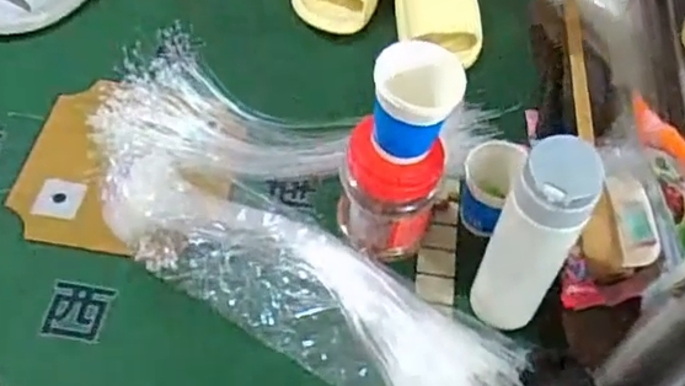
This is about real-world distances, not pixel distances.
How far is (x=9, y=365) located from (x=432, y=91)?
1.470 feet

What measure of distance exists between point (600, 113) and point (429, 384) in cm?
43.8

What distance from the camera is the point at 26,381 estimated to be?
67.0 centimetres

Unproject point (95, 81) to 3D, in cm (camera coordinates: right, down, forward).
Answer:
(-28.5, -12.9, 85.2)

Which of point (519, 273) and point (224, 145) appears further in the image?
point (224, 145)

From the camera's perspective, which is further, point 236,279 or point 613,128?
point 613,128

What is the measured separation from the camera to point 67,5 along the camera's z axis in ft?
3.011

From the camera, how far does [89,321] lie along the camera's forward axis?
0.704 m

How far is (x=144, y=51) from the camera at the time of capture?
0.894 meters

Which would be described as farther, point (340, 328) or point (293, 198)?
point (293, 198)

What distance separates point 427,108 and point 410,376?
24.0 cm

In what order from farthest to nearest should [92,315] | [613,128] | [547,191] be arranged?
1. [613,128]
2. [92,315]
3. [547,191]

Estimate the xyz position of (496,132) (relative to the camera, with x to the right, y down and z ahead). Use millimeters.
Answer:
(184, -73, 867)

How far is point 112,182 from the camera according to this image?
0.717 metres

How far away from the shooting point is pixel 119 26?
92.0 centimetres

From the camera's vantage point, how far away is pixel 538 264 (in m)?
0.617

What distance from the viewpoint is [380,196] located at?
672 millimetres

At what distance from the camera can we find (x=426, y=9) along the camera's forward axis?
0.930 meters

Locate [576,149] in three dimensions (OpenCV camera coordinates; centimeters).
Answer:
(17.3, -3.2, 53.5)

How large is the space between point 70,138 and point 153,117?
0.090 m

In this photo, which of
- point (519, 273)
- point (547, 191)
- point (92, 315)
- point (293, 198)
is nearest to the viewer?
point (547, 191)

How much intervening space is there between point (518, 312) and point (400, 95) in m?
0.235

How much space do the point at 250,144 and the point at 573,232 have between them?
0.384 meters
